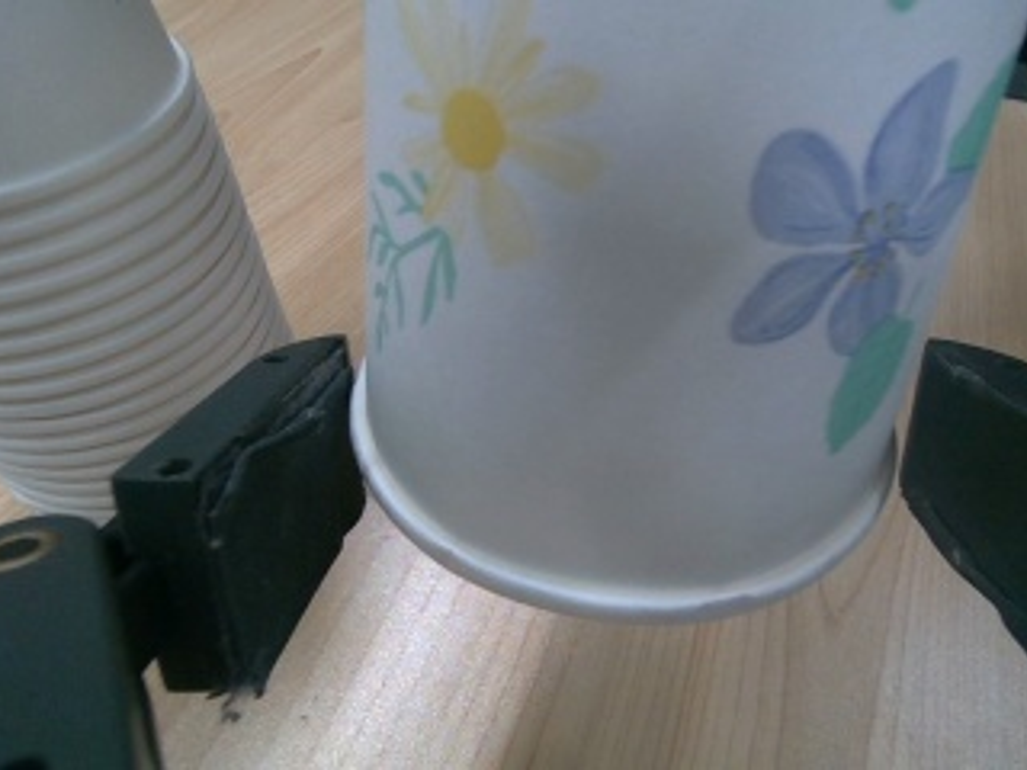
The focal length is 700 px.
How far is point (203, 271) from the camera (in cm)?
13.6
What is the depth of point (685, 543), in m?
0.075
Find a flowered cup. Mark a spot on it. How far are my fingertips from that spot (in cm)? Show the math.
Where the fingertips would meet: pixel (652, 397), depth ~ 11.2 cm
Flowered cup: pixel (672, 171), depth ~ 5.6 cm
Forward = object depth - fingertip depth = 5.6 - 11.2 = -5.6 cm
Right of the fingertips ~ -0.3 cm
Down from the fingertips ~ -1.9 cm
Distance = sqrt(forward**2 + right**2 + down**2) = sqrt((-5.6)**2 + (-0.3)**2 + (-1.9)**2) = 5.9 cm
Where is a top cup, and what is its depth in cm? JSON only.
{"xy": [52, 68], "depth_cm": 10.1}
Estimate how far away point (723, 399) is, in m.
0.067
